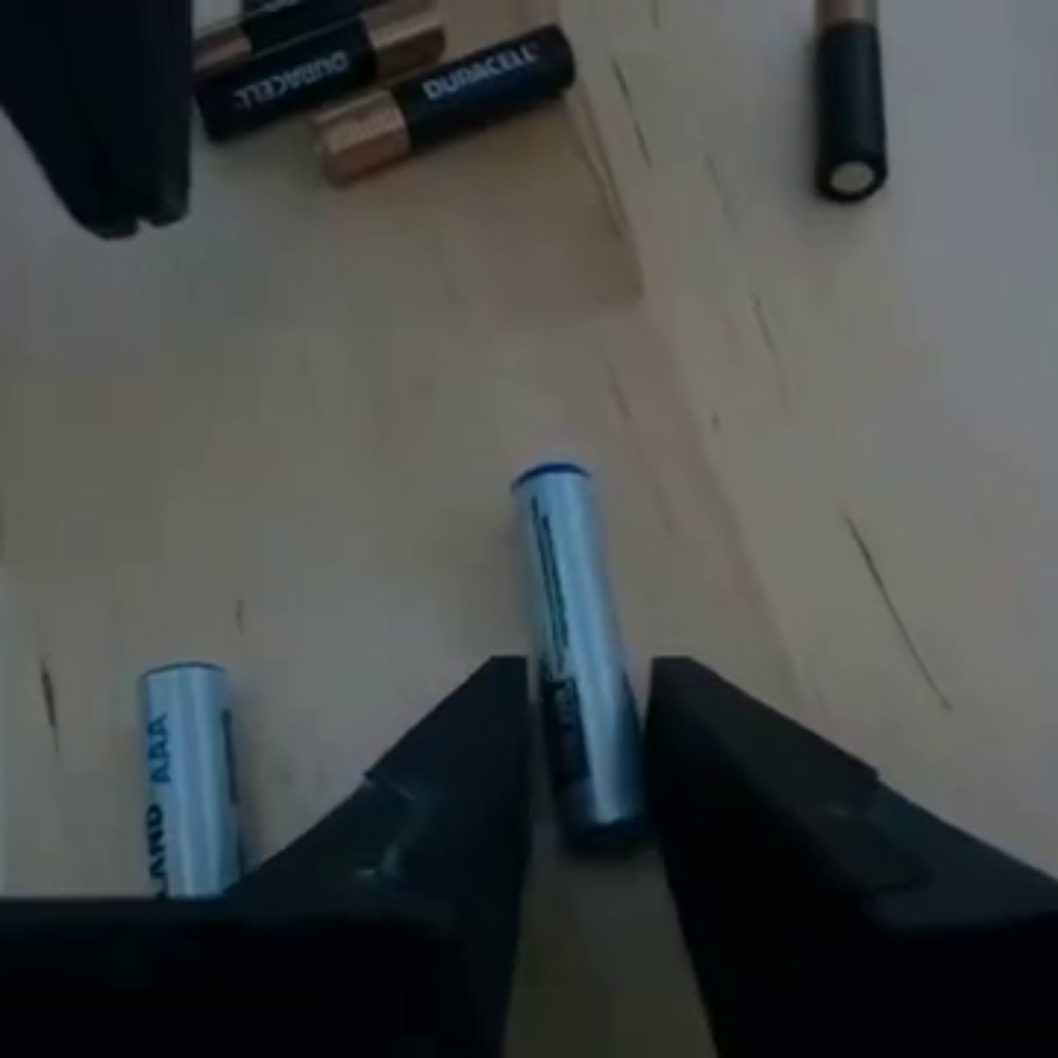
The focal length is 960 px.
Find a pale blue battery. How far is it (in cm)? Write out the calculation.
Location: (574, 653)
Edge pixels: (553, 462), (609, 852)
Span in pixels = √((609 - 553)² + (852 - 462)²) = 394 px
Physical span ≈ 4.2 cm
Distance = focal length × physical span / span in pixels = 960 × 4.2 / 394 = 10.2 cm
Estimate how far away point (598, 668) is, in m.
0.098
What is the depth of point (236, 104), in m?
0.139
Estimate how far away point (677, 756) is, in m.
0.086
